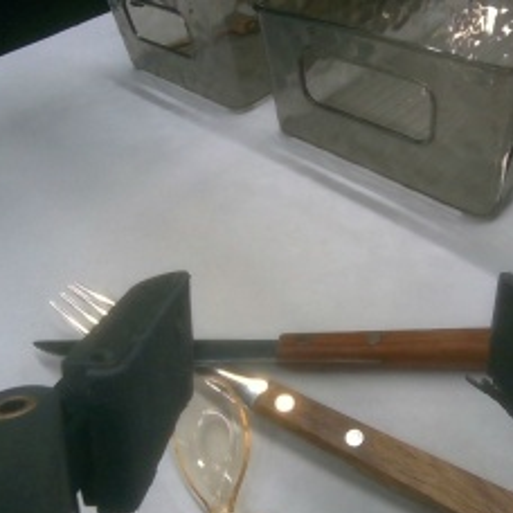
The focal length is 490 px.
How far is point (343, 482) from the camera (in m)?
0.16
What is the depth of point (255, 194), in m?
0.27
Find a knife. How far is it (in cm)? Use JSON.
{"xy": [442, 347], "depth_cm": 17.8}
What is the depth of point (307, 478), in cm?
16.6
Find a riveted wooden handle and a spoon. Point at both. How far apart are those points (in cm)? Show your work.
Riveted wooden handle: at (491, 511), depth ≈ 14.2 cm
Spoon: at (212, 430), depth ≈ 18.2 cm
Difference across the image ≈ 8.9 cm
Depth difference = 18.2 − 14.2 = 4.0 cm
Total distance = √(difference across the image² + depth difference²) = √(8.9² + 4.0²) = 9.8 cm
